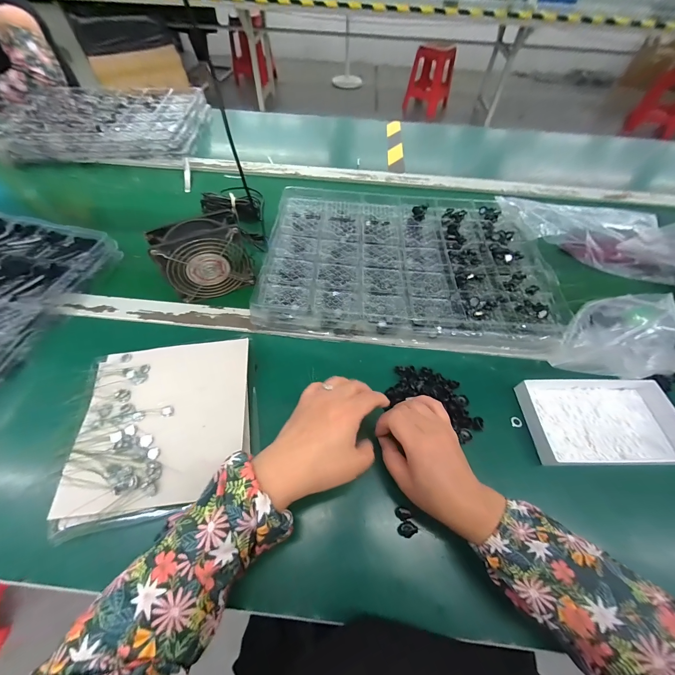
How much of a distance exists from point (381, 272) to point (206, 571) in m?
0.410

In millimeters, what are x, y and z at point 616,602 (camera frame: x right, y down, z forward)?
(213, 203, 222)

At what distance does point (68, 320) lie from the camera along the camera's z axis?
44.1cm

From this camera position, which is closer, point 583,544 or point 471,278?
point 583,544

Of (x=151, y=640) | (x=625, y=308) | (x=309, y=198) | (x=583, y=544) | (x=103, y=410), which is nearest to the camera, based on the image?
(x=151, y=640)

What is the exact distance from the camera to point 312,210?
1.808 ft

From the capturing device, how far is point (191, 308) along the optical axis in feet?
1.483

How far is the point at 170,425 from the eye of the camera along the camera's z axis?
0.339 m

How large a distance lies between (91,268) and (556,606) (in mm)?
698

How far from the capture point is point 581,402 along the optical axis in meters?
0.384

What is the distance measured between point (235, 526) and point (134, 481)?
6.71 inches

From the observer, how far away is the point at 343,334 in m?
0.433

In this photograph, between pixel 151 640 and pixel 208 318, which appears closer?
pixel 151 640

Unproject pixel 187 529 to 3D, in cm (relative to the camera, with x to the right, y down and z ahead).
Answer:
(-11.1, 14.3, 21.6)

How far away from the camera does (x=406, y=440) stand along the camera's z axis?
0.892 feet

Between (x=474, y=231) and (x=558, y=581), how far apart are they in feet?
1.620

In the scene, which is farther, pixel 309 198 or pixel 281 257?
pixel 309 198

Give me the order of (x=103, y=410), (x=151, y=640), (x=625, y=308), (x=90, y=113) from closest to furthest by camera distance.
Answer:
(x=151, y=640) < (x=103, y=410) < (x=625, y=308) < (x=90, y=113)

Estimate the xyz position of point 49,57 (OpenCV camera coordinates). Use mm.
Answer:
(-841, -819, 849)

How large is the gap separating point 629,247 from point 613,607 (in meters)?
0.645

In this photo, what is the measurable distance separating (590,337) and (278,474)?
16.69 inches

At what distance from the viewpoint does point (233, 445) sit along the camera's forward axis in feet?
1.059

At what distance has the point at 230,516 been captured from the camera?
0.213 m
